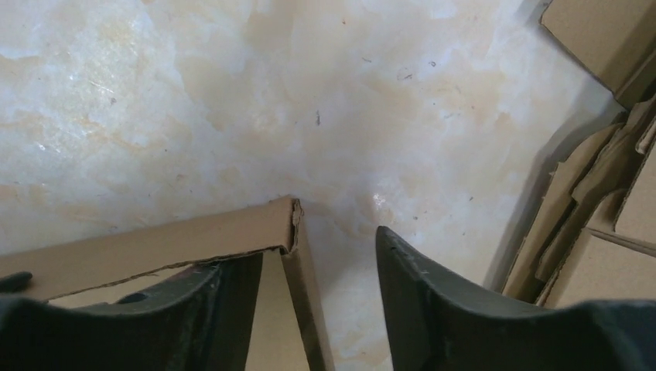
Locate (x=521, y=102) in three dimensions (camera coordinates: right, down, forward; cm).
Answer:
(9.0, -4.0, 15.4)

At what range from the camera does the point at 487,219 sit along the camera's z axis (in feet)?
0.544

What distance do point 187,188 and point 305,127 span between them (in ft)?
0.200

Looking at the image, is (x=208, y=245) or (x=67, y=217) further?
(x=67, y=217)

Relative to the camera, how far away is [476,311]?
62 mm

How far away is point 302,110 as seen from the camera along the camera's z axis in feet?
0.489

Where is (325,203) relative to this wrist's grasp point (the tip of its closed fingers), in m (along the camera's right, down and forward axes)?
(0.003, -0.013, 0.010)

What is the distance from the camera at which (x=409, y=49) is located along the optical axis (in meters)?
0.146

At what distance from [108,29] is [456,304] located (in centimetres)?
16.3

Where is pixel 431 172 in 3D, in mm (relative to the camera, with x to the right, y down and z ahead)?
(49, -7, 159)

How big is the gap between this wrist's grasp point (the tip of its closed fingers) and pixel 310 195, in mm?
20

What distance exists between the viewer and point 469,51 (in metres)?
0.148

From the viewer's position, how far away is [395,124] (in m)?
0.153

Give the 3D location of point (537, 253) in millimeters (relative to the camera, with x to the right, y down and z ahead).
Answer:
(97, 31, 154)

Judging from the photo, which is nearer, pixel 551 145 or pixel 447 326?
pixel 447 326

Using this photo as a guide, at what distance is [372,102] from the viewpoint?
150 millimetres

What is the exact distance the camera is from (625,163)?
13.5 cm

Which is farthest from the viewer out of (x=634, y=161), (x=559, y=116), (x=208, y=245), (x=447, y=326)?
(x=559, y=116)

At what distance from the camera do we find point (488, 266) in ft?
0.561

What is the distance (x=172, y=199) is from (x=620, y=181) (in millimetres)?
193

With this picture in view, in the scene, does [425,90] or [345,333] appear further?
[345,333]

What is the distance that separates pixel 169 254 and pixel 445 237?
125 mm

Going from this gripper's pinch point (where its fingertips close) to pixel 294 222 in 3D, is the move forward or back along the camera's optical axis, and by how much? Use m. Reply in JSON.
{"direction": "back", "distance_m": 0.027}

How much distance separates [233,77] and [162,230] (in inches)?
2.88

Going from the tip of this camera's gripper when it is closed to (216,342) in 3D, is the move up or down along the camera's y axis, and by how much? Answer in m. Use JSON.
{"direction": "down", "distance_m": 0.019}

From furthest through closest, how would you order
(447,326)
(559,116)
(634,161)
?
(559,116), (634,161), (447,326)

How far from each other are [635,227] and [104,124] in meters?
0.226
